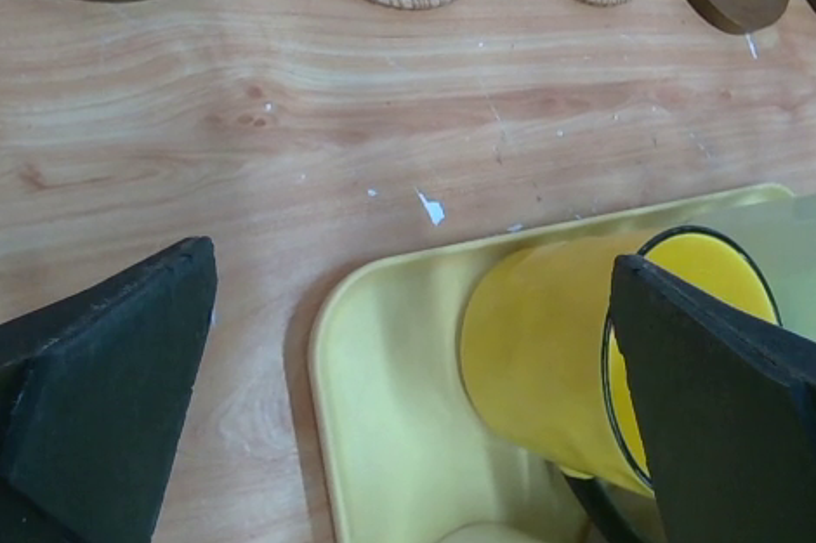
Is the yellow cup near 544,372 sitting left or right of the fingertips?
right
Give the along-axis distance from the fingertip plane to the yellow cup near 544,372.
about 13 mm
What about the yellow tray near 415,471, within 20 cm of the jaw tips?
yes
